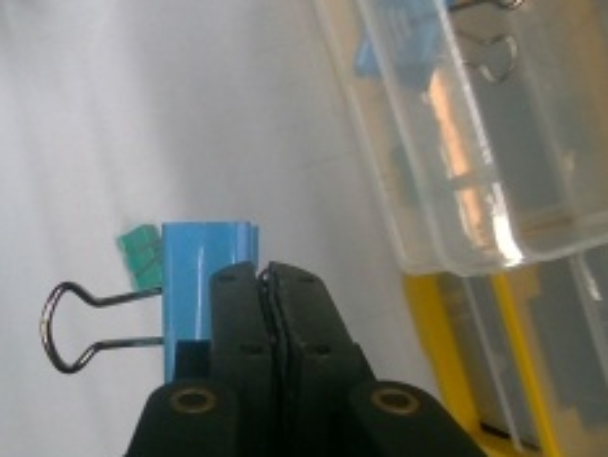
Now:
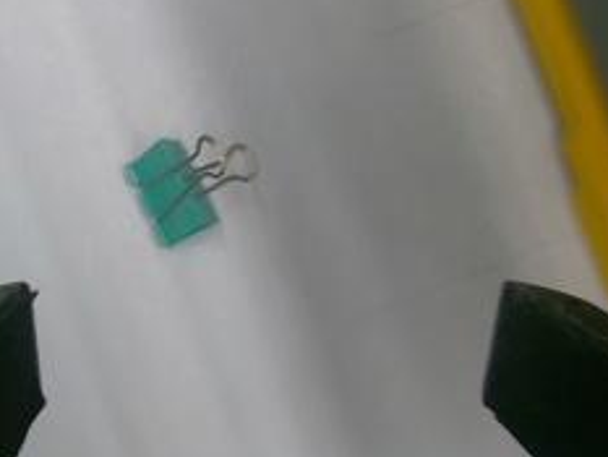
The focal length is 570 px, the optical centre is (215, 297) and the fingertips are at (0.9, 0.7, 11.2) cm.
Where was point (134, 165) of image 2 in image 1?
[123, 238]
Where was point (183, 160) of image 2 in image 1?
[155, 240]
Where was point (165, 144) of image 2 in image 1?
[145, 228]
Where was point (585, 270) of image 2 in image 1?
[412, 335]
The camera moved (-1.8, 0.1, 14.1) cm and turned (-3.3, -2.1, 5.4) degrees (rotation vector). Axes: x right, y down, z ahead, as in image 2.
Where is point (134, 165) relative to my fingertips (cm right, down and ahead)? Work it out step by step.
In image 1: (123, 238)
Lens distortion: small
With the camera's turn undone = (123, 238) rotated by (3.3, 2.1, -5.4) degrees = (137, 213)
Disparity in y = 213 − 165 = 48 px
Pixels from centre = 213 − 297 = -84 px
Depth = (focal length × move down − pixels from centre × move ahead) / disparity = (570 × 0.1 − (-84) × 14.1) / 48 = (57 − (-1184.4)) / 48 = 1241.4 / 48 = 25.9 cm
Right of the camera = (x − centre x) × depth / focal length = (134 − 215) × 25.9 / 570 = -3.7 cm
Down from the camera = (y − centre y) × depth / focal length = (165 − 297) × 25.9 / 570 = -6.0 cm
Offset = (right, down, depth) − fingertips = (-3.7, -6.0, 25.9) − (0.9, 0.7, 11.2) = (-4.6, -6.7, 14.7) cm
Between the fingers? no
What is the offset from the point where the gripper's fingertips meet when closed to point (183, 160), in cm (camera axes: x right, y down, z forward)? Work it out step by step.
In image 1: (155, 240)
Lens distortion: small
With the camera's turn undone = (155, 240) rotated by (3.3, 2.1, -5.4) degrees = (169, 212)
Disparity in y = 212 − 160 = 52 px
Pixels from centre = 212 − 297 = -85 px
Depth = (focal length × move down − pixels from centre × move ahead) / disparity = (570 × 0.1 − (-85) × 14.1) / 52 = (57 − (-1198.5)) / 52 = 1255.5 / 52 = 24.1 cm
Right of the camera = (x − centre x) × depth / focal length = (183 − 215) × 24.1 / 570 = -1.4 cm
Down from the camera = (y − centre y) × depth / focal length = (160 − 297) × 24.1 / 570 = -5.8 cm
Offset = (right, down, depth) − fingertips = (-1.4, -5.8, 24.1) − (0.9, 0.7, 11.2) = (-2.3, -6.5, 12.9) cm
Between the fingers? no
